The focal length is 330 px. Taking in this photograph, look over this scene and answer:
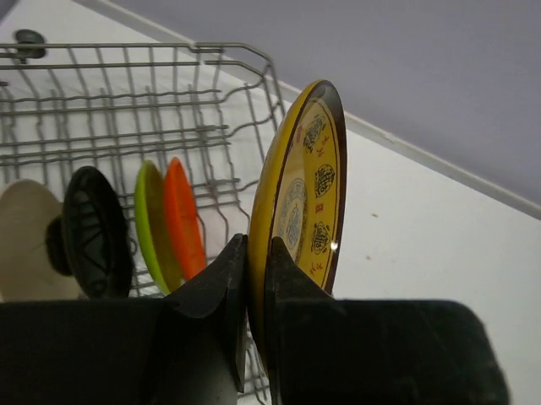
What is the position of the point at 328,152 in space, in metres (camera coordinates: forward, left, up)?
(0.207, -0.035, 0.034)

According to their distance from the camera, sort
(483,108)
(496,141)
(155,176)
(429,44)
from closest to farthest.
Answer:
(155,176) < (429,44) < (483,108) < (496,141)

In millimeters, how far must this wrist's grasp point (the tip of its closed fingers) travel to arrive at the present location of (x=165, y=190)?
188

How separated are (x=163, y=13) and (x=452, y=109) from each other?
45.1cm

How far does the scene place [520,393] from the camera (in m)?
0.507

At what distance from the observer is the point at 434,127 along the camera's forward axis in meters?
0.534

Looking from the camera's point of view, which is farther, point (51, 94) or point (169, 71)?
point (169, 71)

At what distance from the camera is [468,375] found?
0.030 meters

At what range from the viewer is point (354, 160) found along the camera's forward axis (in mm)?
541

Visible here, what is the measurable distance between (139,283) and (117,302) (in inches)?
15.59

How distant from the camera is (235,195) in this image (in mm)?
464

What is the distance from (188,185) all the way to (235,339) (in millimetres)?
306

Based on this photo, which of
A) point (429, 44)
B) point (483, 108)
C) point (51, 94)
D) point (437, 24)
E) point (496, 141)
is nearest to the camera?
point (437, 24)

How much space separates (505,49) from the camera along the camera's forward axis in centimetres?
38.0

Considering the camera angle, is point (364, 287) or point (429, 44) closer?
point (429, 44)

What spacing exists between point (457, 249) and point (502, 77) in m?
0.273

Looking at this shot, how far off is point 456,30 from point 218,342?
1.473 ft

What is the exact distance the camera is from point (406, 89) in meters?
0.478

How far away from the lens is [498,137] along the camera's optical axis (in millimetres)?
507

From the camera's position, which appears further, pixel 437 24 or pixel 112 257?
pixel 437 24

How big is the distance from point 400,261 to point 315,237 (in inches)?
13.71

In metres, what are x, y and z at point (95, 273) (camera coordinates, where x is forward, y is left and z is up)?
(0.292, 0.158, -0.059)

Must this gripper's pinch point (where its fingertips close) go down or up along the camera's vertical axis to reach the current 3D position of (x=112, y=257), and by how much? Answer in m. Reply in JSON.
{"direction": "down", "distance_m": 0.035}

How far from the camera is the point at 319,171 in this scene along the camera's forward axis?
20.8 centimetres

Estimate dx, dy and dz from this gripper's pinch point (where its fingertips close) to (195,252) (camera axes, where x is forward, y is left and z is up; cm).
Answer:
(17.5, 7.0, -2.8)

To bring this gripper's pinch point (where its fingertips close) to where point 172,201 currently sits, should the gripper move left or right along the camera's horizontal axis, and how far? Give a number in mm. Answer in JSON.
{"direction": "left", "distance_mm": 86}

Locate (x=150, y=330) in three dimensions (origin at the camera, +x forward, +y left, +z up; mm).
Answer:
(38, 14, -14)
